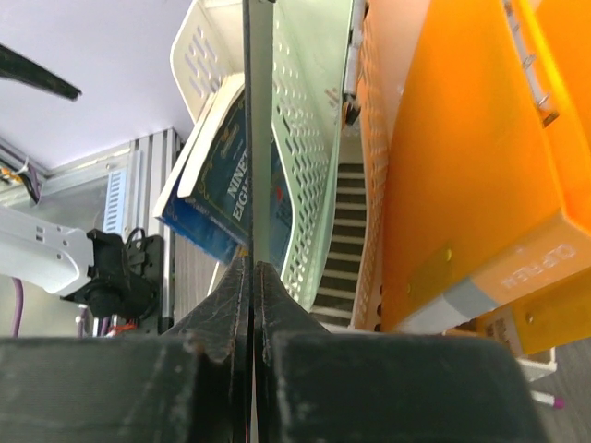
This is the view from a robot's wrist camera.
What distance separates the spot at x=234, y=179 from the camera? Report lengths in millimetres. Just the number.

401

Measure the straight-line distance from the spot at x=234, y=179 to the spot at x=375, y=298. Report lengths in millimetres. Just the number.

217

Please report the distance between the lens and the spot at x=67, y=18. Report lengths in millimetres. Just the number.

501

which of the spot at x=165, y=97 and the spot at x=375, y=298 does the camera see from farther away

spot at x=165, y=97

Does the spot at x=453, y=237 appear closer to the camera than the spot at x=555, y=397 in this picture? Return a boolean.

True

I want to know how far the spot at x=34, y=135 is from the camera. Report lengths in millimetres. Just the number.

663

